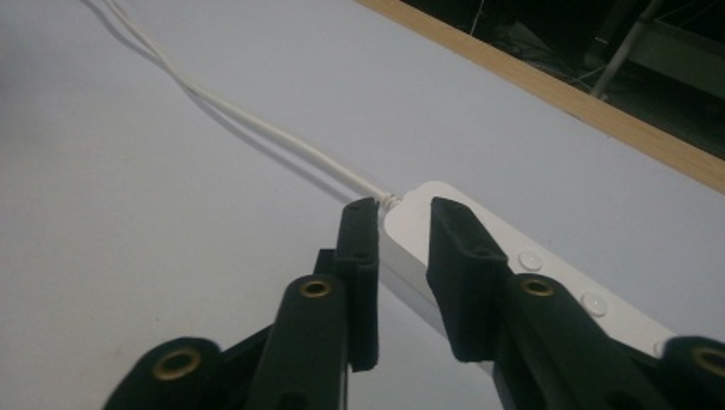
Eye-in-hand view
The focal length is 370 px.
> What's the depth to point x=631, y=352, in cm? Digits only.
6.8
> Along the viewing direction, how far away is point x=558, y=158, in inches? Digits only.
13.4
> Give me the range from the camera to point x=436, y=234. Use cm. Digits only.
9.6
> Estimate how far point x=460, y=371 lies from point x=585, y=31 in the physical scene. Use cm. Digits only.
179.3
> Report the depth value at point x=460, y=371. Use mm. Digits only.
210
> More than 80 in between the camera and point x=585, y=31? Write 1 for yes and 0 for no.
0
